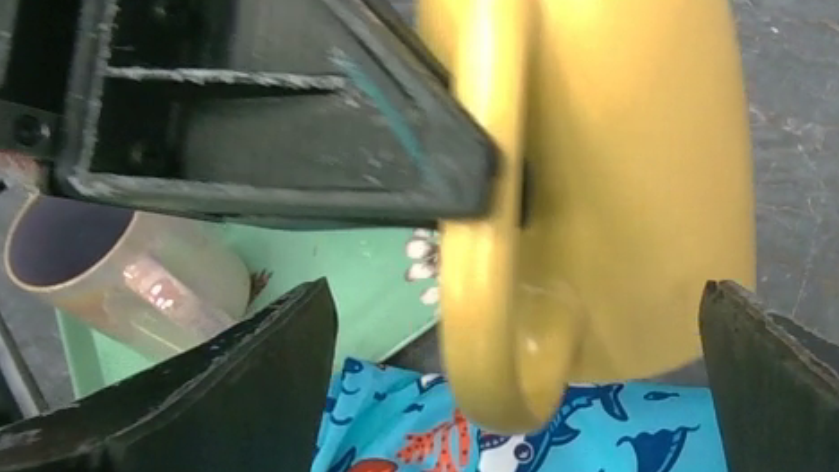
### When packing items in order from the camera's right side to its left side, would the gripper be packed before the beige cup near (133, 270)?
Yes

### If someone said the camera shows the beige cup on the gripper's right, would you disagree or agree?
Disagree

